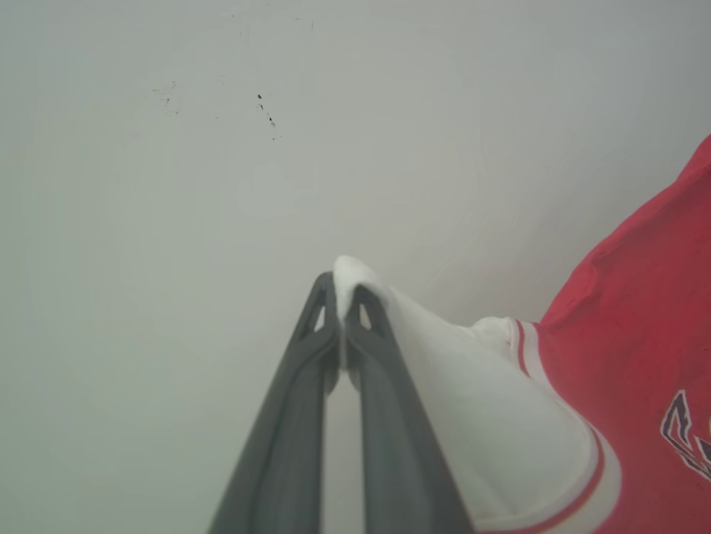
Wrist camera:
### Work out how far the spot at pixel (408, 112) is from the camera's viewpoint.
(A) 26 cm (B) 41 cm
(B)

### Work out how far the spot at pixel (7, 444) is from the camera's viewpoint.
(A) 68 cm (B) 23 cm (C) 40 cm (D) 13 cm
(C)

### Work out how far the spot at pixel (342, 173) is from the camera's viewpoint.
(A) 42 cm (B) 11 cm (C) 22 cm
(A)

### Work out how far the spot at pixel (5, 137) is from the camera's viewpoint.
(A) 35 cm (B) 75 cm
(A)

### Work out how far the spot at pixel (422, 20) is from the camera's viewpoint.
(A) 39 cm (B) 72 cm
(A)

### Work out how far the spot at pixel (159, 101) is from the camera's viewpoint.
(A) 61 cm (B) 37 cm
(B)

